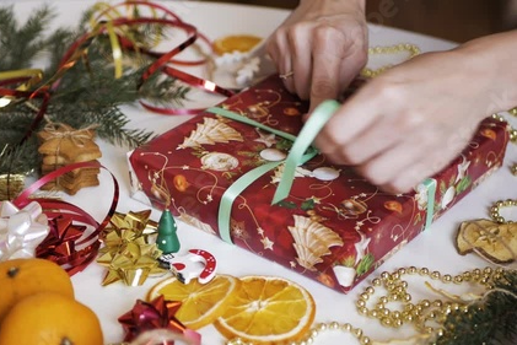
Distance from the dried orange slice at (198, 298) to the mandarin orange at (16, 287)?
13.3 centimeters
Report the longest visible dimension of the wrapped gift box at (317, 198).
25.6 centimeters
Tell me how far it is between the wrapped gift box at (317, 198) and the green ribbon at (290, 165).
3.3 centimeters
